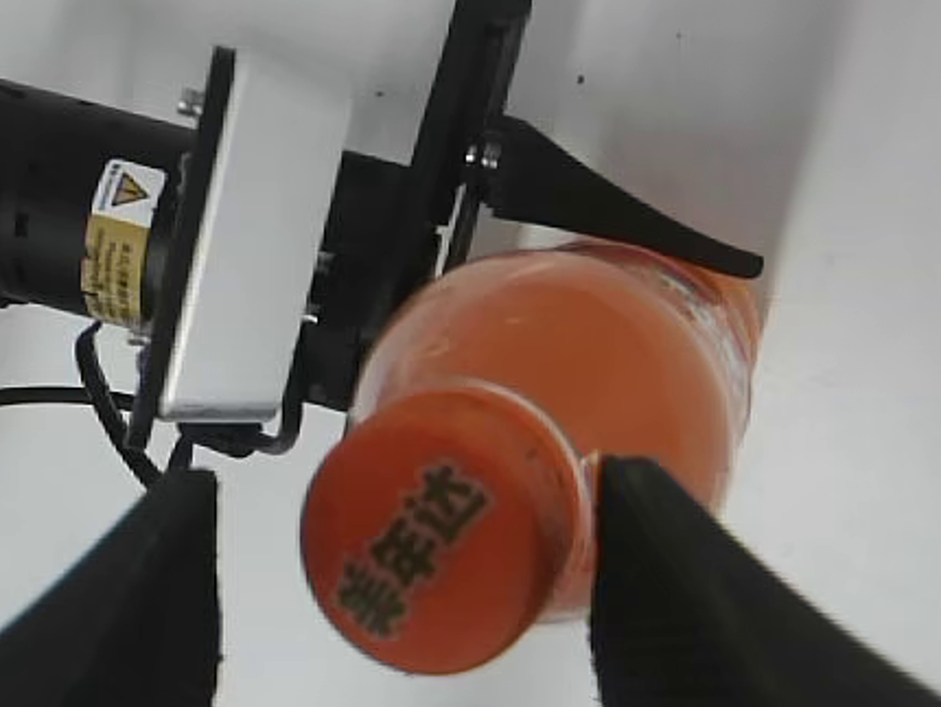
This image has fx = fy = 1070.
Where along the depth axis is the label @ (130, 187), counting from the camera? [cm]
31.4 cm or so.
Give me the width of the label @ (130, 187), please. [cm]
Something like 1.7 cm.
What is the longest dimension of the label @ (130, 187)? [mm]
Roughly 51 mm at its longest.
